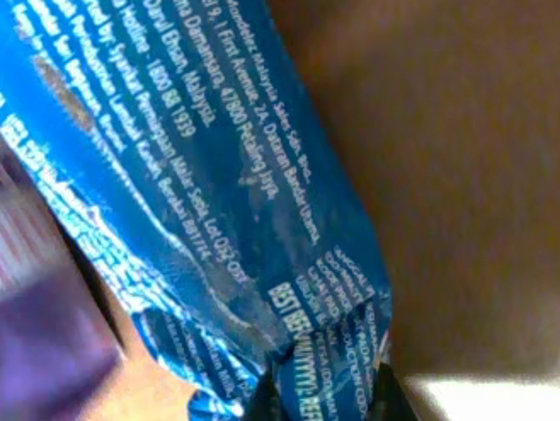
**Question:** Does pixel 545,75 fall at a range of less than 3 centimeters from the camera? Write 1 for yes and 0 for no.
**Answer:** 0

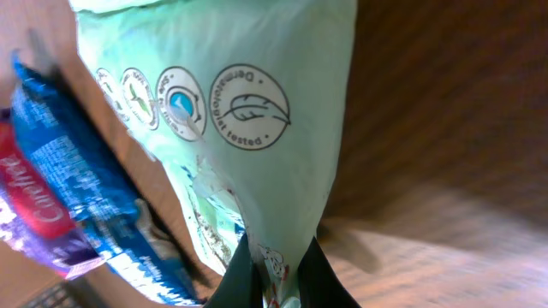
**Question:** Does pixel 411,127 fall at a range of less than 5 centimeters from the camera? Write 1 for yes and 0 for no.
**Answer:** 0

